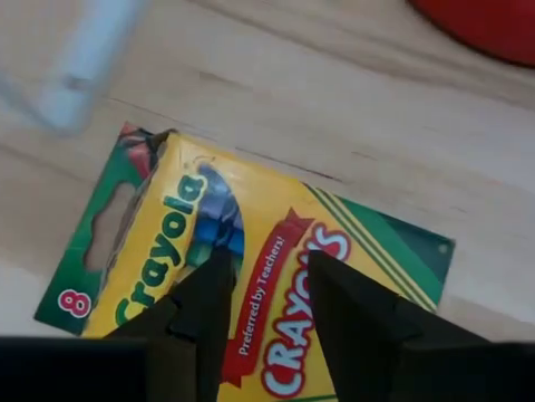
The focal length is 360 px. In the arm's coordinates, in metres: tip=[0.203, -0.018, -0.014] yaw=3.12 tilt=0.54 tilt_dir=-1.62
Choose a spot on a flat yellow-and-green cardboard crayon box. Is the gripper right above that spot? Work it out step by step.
Flat yellow-and-green cardboard crayon box: pixel (246, 268)
Spot straight below the gripper: (271, 264)
Error right in the picture ~ -0.007 m
Error up in the picture ~ -0.001 m
Picture right, in the arm's axes = (cos(yaw), sin(yaw)) = (cos(3.12), sin(3.12)) = (-1.000, 0.022)
Picture up, in the arm's axes = (-sin(yaw), cos(yaw)) = (-0.022, -1.000)
Move = error right * picture right + error up * picture up = -0.007 * (-1.000, 0.022) + (-0.001) * (-0.022, -1.000) = (0.007, 0.001) m
Goal = tip + move = (0.203, -0.018) + (0.007, 0.001) = (0.210, -0.017) m
Length of the move = sqrt(0.007**2 + 0.001**2) = 0.007 m
Lined up (within 0.02 m)? 0.007 < 0.02, so yes
